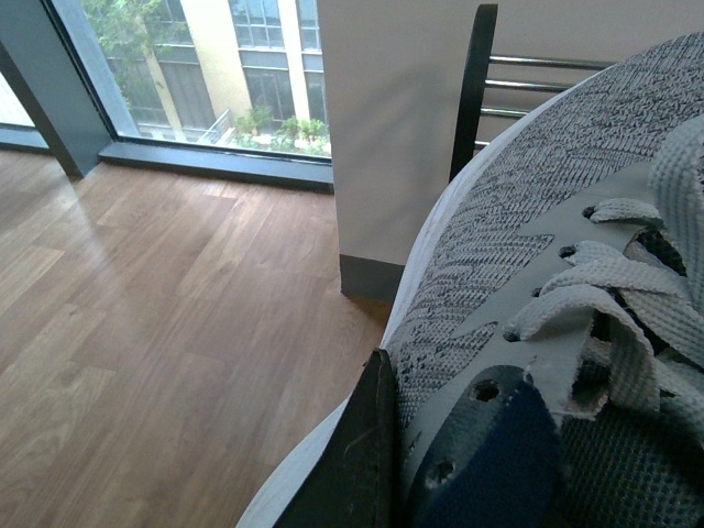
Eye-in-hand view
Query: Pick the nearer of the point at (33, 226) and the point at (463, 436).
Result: The point at (463, 436).
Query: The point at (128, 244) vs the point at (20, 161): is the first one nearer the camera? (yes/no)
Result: Yes.
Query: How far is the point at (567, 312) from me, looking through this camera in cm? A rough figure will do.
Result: 7cm.
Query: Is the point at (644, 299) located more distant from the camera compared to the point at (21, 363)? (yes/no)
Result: No.
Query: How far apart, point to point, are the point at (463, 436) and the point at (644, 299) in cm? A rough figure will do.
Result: 4cm.
